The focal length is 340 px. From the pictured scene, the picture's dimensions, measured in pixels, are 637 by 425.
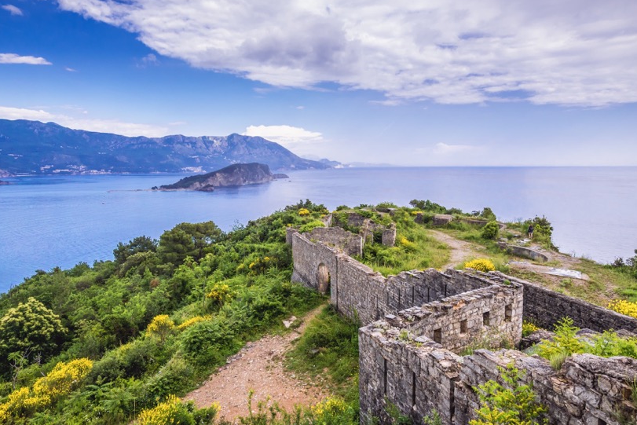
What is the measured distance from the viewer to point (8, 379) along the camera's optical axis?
14.8 metres

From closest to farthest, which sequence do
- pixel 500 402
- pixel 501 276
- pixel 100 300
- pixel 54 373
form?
pixel 500 402 < pixel 501 276 < pixel 54 373 < pixel 100 300

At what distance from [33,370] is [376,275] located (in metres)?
13.9

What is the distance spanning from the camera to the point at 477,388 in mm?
4175

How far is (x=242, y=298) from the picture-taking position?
49.0 feet

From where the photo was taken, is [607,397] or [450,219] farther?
[450,219]

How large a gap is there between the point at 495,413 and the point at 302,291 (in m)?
11.6

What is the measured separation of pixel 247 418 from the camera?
26.4ft

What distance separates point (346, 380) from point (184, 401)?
14.6ft

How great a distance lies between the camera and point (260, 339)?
12.3 m

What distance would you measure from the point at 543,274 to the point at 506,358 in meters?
13.5

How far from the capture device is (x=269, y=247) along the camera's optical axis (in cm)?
2314

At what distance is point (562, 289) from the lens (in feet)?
41.9

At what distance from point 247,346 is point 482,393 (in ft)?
30.8

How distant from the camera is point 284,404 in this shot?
8.94 m

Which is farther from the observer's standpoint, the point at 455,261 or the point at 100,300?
the point at 100,300

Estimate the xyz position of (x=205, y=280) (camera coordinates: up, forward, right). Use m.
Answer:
(-4.42, 22.61, -7.19)

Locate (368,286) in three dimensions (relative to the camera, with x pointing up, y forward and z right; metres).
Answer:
(-2.38, 10.70, 1.64)

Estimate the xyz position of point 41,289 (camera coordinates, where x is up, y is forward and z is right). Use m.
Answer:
(-5.59, 26.19, -19.81)

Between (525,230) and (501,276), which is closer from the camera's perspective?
(501,276)

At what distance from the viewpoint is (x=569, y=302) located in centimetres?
816

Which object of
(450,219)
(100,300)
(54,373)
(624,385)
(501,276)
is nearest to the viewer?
(624,385)

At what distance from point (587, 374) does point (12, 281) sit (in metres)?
64.2
